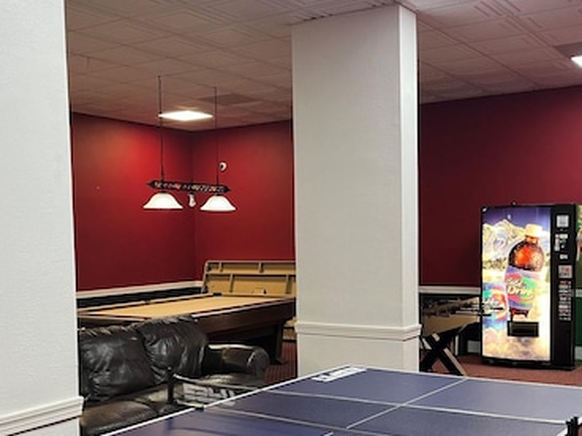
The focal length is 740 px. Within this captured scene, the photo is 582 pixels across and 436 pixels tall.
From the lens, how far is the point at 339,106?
5435mm

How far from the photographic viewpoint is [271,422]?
9.06 feet

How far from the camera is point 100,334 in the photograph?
17.1 ft

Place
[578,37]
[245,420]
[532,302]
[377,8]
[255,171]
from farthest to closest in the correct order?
[255,171], [532,302], [578,37], [377,8], [245,420]

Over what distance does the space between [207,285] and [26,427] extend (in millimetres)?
8092

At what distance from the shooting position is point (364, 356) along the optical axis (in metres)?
5.30

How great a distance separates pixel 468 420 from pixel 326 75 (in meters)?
3.32

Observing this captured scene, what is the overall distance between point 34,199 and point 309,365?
306 centimetres

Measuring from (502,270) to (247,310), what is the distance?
2910 mm

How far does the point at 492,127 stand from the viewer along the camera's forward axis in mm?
9045

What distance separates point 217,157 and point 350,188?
19.6 feet

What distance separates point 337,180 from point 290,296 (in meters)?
4.46

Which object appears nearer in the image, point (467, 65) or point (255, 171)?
point (467, 65)

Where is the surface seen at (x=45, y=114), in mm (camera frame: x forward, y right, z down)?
(3069, -1019, -427)

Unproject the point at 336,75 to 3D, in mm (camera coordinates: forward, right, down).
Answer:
(5471, 324, -1032)

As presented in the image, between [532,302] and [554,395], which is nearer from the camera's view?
[554,395]

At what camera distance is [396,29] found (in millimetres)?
5252

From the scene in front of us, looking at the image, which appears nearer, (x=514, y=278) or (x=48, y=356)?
(x=48, y=356)

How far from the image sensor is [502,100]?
8992mm

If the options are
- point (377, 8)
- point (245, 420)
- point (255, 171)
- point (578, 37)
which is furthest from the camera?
point (255, 171)

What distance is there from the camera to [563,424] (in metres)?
2.70

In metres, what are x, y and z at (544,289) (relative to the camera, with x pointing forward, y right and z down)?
(8.07, 2.75, 0.79)

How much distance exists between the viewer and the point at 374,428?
2.65m
